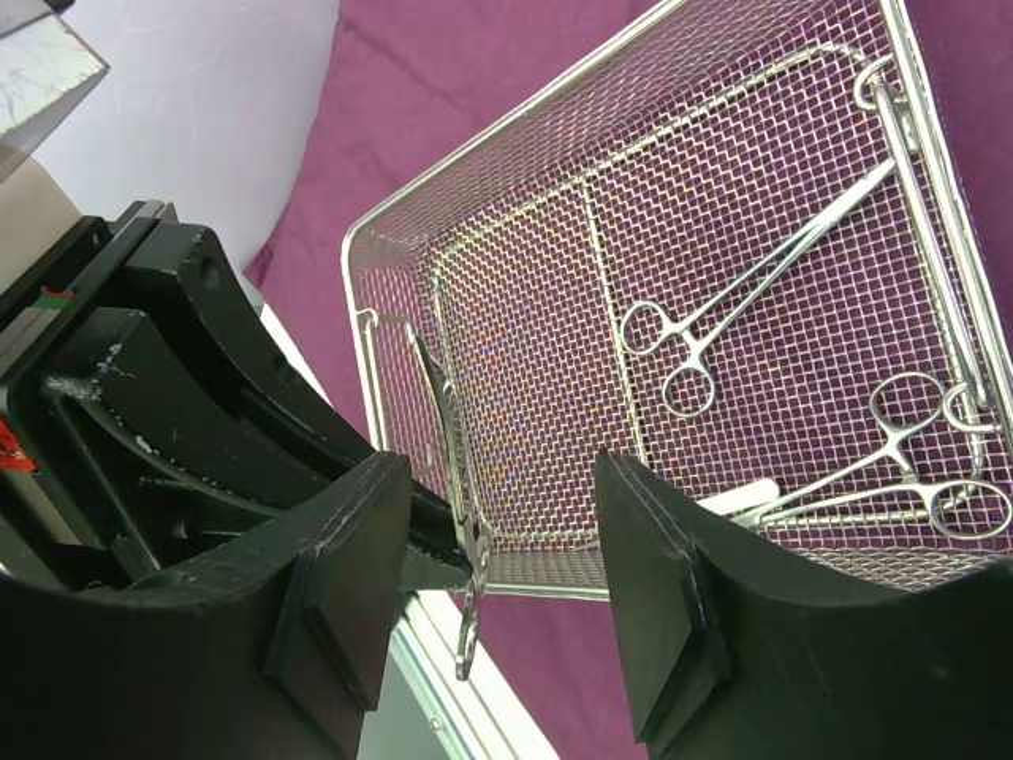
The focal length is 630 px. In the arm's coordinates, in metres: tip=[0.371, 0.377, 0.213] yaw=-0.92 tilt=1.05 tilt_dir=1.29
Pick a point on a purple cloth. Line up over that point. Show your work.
Purple cloth: pixel (423, 75)
Spot straight below the gripper: (799, 392)
Gap right in the image ≈ -0.278 m
Gap up in the image ≈ 0.212 m
Image right, in the arm's axes = (cos(yaw), sin(yaw)) = (cos(-0.92), sin(-0.92)) = (0.606, -0.796)
Image up, in the arm's axes = (-sin(yaw), cos(yaw)) = (0.796, 0.606)
Move = gap right · image right + gap up · image up = -0.278 · (0.606, -0.796) + 0.212 · (0.796, 0.606) = (0.000, 0.350) m
New position = tip + move = (0.371, 0.377) + (0.000, 0.350) = (0.371, 0.727) m
Length of the move = √(0.000² + 0.350²) = 0.350 m
Lined up before the move (within 0.02 m)? 0.350 ≥ 0.02, so no
